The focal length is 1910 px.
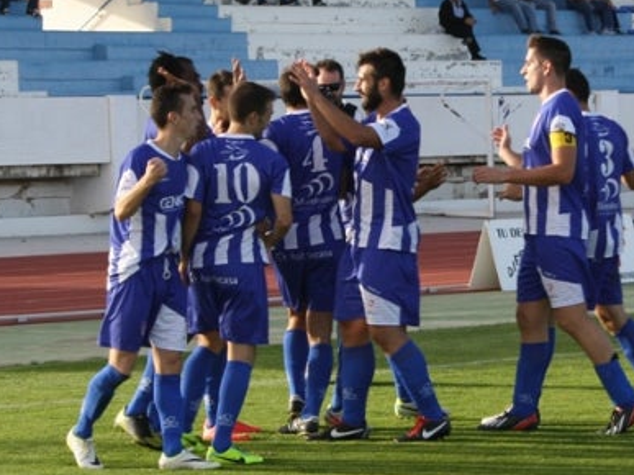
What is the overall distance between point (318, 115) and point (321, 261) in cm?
122

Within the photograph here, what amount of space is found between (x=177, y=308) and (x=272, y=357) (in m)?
4.80

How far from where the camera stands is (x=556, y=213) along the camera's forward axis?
9510mm

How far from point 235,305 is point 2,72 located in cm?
1996

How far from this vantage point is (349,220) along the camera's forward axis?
995cm

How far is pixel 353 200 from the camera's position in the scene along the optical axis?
388 inches

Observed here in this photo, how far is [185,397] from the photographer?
30.9 feet

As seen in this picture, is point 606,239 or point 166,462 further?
point 606,239

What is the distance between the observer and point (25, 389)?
474 inches

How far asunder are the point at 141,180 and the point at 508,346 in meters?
5.94

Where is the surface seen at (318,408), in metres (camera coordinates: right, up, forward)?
(0.01, -0.88, 9.88)

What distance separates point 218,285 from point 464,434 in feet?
5.15

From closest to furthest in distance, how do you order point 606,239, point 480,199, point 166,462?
point 166,462 < point 606,239 < point 480,199

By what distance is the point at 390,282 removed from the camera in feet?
30.2

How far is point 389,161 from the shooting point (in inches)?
362

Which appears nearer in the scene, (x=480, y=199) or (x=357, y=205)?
(x=357, y=205)

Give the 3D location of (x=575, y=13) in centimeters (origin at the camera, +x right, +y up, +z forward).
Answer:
(481, 416, 3547)

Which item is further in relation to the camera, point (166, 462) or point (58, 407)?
point (58, 407)

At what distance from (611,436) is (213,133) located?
255 centimetres

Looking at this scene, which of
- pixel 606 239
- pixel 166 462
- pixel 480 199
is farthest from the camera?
pixel 480 199

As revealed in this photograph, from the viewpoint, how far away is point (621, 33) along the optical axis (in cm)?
3565

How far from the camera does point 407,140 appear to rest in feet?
30.1

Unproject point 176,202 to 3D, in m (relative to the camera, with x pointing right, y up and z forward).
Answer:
(-0.65, 0.16, 8.81)
